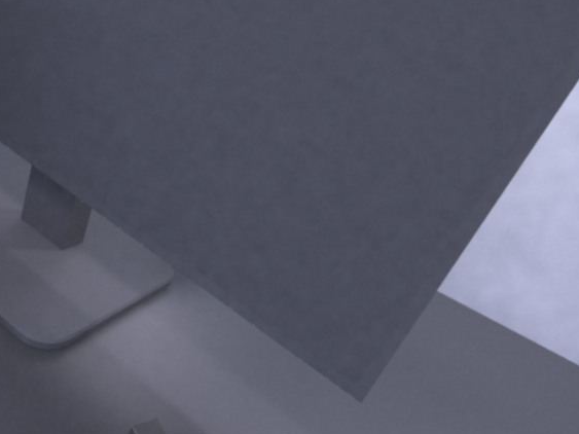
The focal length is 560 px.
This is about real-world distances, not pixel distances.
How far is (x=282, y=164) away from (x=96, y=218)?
268mm

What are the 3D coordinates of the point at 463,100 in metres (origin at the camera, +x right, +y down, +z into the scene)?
(0.090, -0.061, 0.302)

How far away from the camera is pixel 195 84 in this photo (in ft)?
1.210

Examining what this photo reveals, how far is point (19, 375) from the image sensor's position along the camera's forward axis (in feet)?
1.213

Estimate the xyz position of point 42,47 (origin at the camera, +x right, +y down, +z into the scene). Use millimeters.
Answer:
(-190, -130, 419)

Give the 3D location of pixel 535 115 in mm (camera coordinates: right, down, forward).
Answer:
(121, -50, 291)

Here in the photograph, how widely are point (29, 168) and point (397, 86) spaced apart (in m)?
0.422

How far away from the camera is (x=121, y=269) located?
495mm

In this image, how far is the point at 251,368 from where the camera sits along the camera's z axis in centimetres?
47.2

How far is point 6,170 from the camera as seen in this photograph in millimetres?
553

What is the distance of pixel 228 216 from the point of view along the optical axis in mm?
384

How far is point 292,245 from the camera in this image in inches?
14.51

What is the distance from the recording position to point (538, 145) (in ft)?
2.625

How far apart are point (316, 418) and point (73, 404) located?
0.191 meters

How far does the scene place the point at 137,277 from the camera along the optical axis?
0.495 meters
